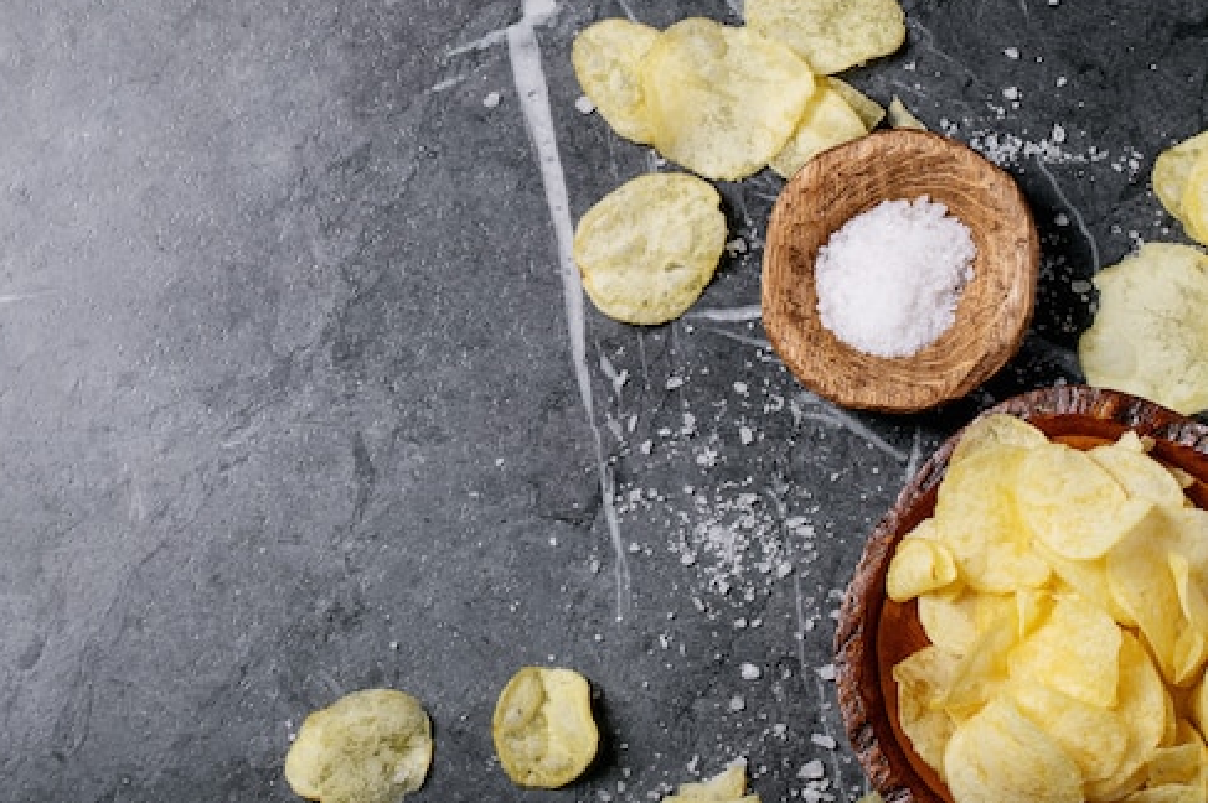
Estimate the distance that separates the potato chip at pixel (827, 18) and the small wooden bowl at pixel (978, 301).

11.8 cm

How wide does the small wooden bowl at pixel (978, 301) measure?

9.4 cm

Depth reading at the potato chip at pixel (827, 18)?

95.0 cm

